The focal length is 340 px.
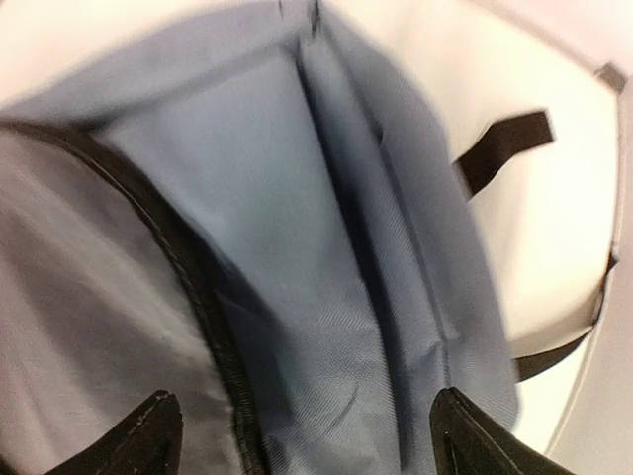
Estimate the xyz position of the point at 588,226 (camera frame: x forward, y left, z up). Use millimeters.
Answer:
(205, -219, 10)

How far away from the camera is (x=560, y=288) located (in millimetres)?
199

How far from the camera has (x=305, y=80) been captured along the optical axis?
166 millimetres

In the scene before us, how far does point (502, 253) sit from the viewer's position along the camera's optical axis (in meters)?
0.201

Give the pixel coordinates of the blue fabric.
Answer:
(326, 248)

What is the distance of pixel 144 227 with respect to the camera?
0.155 metres

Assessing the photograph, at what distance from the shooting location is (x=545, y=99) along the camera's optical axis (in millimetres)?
215

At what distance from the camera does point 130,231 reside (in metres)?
0.155

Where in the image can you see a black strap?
(504, 143)

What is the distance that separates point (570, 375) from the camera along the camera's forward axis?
0.191 meters

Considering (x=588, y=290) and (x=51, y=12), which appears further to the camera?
(x=588, y=290)

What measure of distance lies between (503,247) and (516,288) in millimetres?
29

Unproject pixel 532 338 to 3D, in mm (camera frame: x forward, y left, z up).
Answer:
(193, -153, -69)

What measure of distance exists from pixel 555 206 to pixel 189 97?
0.255m

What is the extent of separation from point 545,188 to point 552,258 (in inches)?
2.03

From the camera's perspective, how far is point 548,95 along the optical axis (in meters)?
0.216

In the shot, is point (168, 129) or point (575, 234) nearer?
point (168, 129)

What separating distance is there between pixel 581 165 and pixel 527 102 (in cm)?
6.9
